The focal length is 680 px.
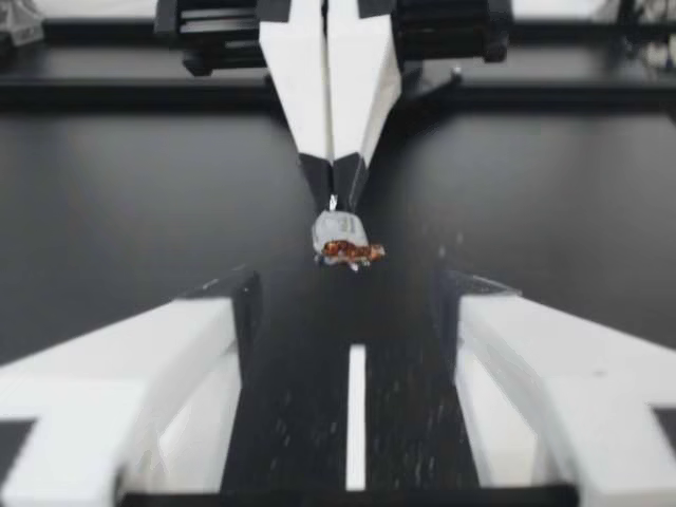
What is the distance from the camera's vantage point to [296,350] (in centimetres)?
42.1

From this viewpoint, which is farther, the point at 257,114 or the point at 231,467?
the point at 257,114

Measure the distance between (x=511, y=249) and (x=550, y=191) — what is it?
8.7cm

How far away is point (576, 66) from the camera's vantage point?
2.407 feet

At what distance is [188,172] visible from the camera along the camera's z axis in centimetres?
58.1

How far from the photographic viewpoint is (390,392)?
39.5 cm

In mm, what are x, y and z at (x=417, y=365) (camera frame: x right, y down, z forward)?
(36, 71, 411)

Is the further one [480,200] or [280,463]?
[480,200]

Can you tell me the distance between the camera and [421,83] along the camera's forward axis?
0.652m

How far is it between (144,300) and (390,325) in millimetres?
168

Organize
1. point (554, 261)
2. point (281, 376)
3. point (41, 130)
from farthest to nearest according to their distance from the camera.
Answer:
1. point (41, 130)
2. point (554, 261)
3. point (281, 376)

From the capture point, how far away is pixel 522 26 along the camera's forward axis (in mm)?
794

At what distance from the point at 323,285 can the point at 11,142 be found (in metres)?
0.359

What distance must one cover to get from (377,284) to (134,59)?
0.464m

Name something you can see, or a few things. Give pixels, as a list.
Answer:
- candy (340,238)

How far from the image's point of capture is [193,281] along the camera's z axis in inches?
18.62

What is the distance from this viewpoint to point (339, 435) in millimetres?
372

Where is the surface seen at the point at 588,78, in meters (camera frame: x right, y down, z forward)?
(0.231, -0.173, 0.678)
